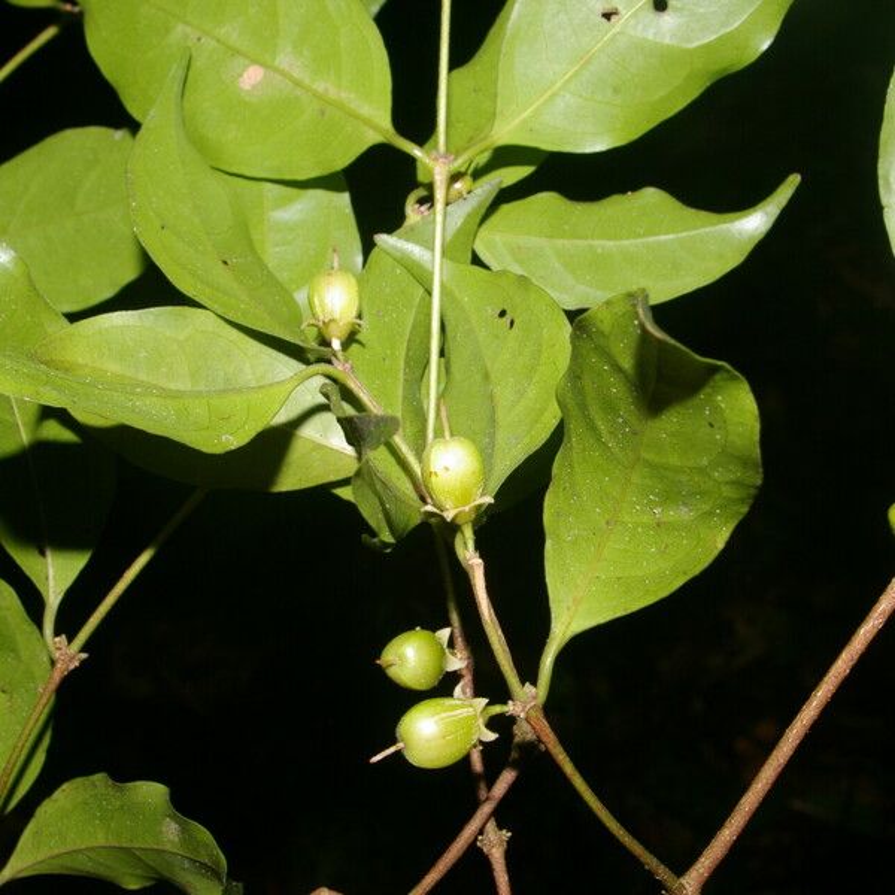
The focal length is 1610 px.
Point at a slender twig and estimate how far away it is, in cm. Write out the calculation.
Position in the image: (469, 689)
Edges: (433, 525), (504, 892)
Span in the image = sqrt((504 - 433)^2 + (892 - 525)^2) = 374 px
Real span ≈ 6.0 cm
Distance = focal length * real span / span in the image = 1610 * 6.0 / 374 = 25.8 cm
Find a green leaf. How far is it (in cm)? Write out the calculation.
Position in the image: (640, 469)
Edges: (542, 695), (670, 340)
Span in the image = sqrt((670 - 542)^2 + (695 - 340)^2) = 377 px
Real span ≈ 5.3 cm
Distance = focal length * real span / span in the image = 1610 * 5.3 / 377 = 22.6 cm
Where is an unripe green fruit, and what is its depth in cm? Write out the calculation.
Position in the image: (454, 476)
Edges: (445, 439), (464, 522)
Span in the image = sqrt((464 - 445)^2 + (522 - 439)^2) = 85 px
Real span ≈ 1.3 cm
Distance = focal length * real span / span in the image = 1610 * 1.3 / 85 = 24.6 cm
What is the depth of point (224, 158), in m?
0.27
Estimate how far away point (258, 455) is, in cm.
26.2
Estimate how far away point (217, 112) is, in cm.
26.4
